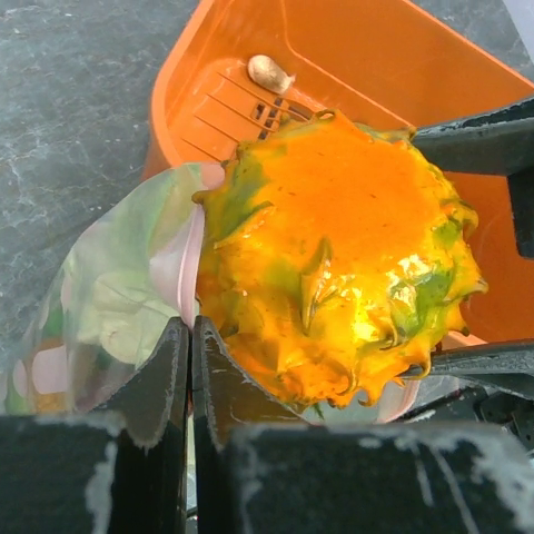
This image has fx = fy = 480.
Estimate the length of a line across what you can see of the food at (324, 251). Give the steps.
Physical size ≈ 8.9 cm
Edges: (237, 154), (428, 365)
Size in the image = sqrt((428 - 237)^2 + (365 - 154)^2) = 285 px
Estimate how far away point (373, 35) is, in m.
0.463
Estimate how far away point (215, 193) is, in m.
0.163
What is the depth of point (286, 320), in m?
0.142
